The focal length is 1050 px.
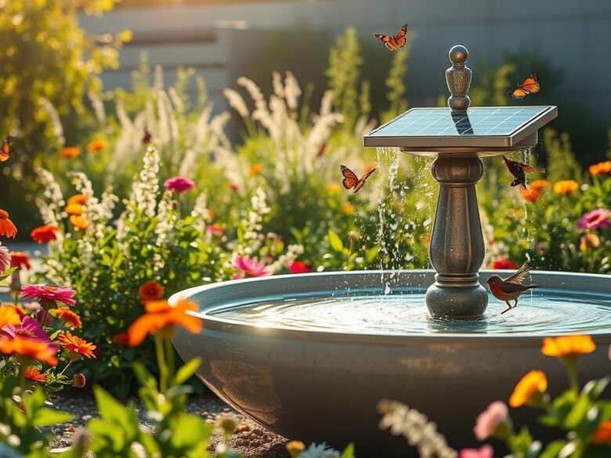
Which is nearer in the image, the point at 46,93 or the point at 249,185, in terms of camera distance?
the point at 249,185

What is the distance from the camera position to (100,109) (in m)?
10.8

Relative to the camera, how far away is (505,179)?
842 cm

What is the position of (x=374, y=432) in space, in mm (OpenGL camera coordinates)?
(228, -670, -3442)

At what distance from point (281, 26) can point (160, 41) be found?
365 cm

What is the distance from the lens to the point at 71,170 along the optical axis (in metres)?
11.3

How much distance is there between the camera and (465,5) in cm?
2483

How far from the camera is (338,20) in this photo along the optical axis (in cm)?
2666

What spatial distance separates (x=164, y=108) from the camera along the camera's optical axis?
9.21 metres

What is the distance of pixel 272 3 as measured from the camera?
27443 mm

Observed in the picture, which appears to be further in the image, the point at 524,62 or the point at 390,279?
the point at 524,62

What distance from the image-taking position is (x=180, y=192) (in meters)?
5.76

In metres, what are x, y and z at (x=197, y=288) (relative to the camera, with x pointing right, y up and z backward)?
(-0.45, -0.25, -4.34)

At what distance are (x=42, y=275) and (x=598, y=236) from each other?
316 centimetres

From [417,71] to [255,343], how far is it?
22.4 meters

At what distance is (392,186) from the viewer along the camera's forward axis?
4.65 metres

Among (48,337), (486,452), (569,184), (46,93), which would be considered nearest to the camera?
(486,452)

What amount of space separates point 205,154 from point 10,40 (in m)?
3.19

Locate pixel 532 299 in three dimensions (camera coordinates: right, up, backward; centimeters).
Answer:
(103, -32, -478)

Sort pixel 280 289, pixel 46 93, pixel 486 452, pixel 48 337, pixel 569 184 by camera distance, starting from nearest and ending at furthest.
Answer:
pixel 486 452
pixel 48 337
pixel 280 289
pixel 569 184
pixel 46 93

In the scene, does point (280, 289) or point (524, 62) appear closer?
point (280, 289)

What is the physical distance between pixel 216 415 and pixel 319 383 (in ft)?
5.33

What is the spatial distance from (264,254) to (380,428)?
2909 mm
